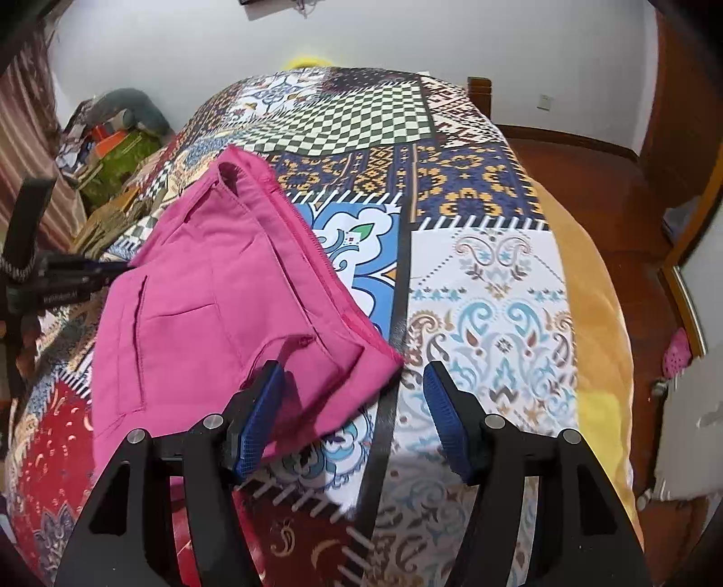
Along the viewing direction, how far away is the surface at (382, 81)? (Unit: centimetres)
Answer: 37.0
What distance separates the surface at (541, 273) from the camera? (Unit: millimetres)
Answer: 139
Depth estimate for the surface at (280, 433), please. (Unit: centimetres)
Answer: 11.2
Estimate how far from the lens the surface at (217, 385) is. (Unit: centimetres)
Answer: 12.1
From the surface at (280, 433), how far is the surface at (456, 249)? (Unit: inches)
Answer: 5.6
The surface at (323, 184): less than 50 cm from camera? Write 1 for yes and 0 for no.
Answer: 1
